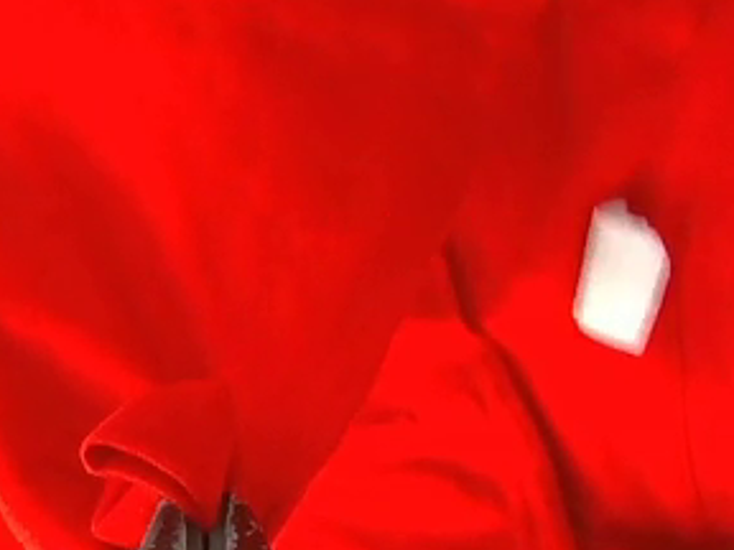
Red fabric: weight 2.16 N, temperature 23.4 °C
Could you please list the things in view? Red fabric, a white tag, gripper tips
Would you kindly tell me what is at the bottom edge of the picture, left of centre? The tips of a gripper
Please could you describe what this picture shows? A close view of bright red, folded fabric with a small white tag-like patch on the right and the gripper's tips near a fold at the bottom left.
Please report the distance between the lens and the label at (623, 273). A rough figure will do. Around 0.24 metres
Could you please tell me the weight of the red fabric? 2.16 N
